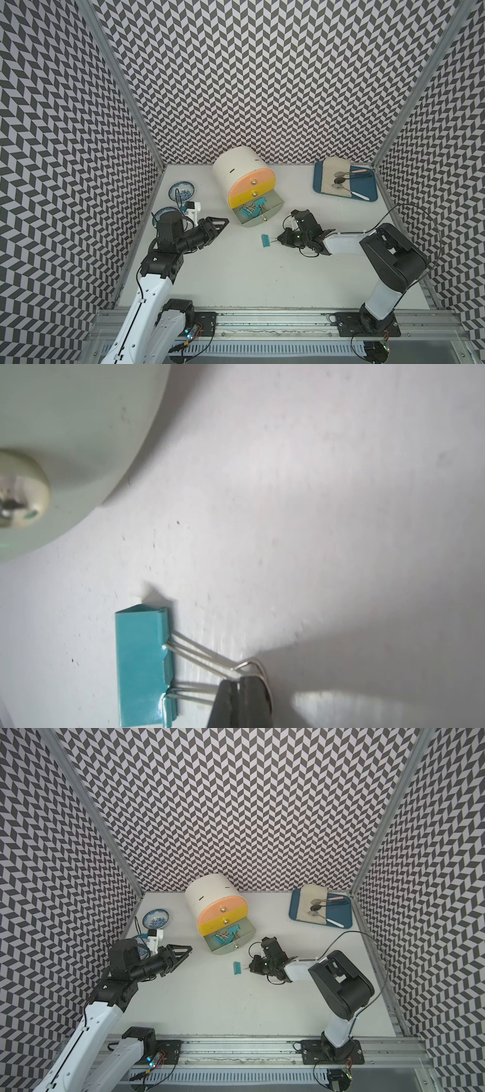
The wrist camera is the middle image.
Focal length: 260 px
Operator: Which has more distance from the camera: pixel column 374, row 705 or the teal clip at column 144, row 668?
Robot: The teal clip at column 144, row 668
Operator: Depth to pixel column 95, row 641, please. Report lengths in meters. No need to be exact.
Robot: ~0.16 meters
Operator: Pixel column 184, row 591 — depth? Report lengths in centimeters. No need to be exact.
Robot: ~10 centimeters
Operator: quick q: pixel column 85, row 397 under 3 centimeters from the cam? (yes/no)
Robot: No
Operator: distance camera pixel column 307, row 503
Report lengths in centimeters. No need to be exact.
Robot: ~7 centimeters
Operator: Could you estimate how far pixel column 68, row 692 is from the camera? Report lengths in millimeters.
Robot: ~196 millimeters
